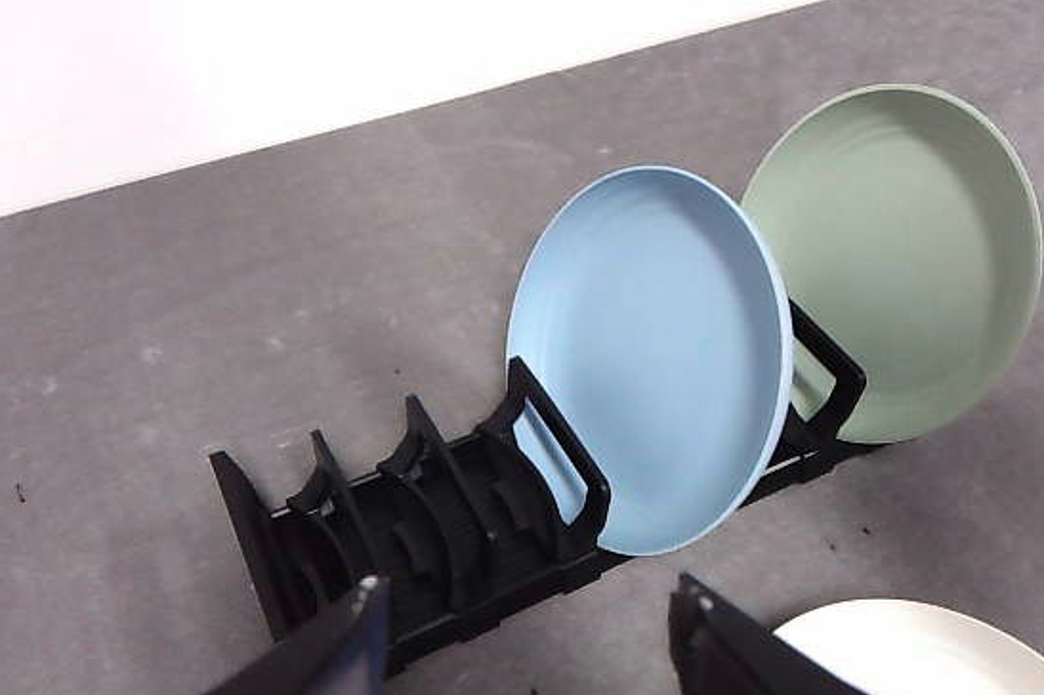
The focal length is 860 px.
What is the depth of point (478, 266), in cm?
66.0
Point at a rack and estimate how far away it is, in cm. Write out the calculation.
Location: (474, 510)
Edge pixels: (252, 581), (595, 463)
Span in the image = √((595 − 252)² + (581 − 463)²) = 363 px
Physical span ≈ 17.5 cm
Depth = focal length × physical span / span in the image = 860 × 17.5 / 363 = 41.5 cm
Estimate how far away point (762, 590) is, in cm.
49.0
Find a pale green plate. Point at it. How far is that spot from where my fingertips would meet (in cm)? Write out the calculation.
Where the fingertips would meet: at (529, 606), depth ≈ 13.3 cm
Pale green plate: at (890, 205), depth ≈ 50.5 cm
Ahead = object depth − fingertip depth = 50.5 − 13.3 = 37.2 cm
Right of the fingertips ≈ 20.9 cm
Down from the fingertips ≈ -15.8 cm
Straight-line distance = √(ahead² + right² + down²) = √(37.2² + 20.9² + (-15.8)²) = 45.5 cm
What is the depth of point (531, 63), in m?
0.82
